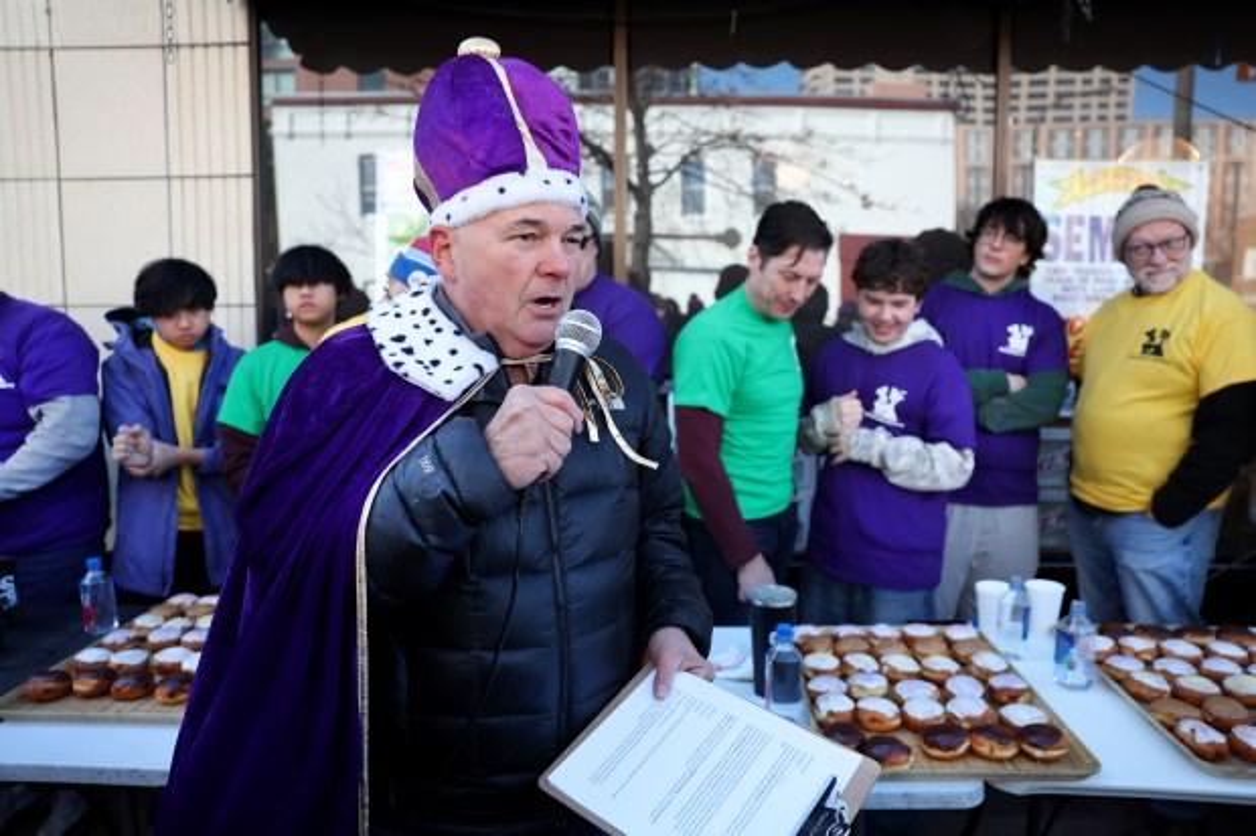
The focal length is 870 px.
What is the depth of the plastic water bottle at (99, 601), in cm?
288.5
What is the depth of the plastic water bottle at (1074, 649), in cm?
255.7
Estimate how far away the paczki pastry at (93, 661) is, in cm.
254.7
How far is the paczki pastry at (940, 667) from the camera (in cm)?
254.9
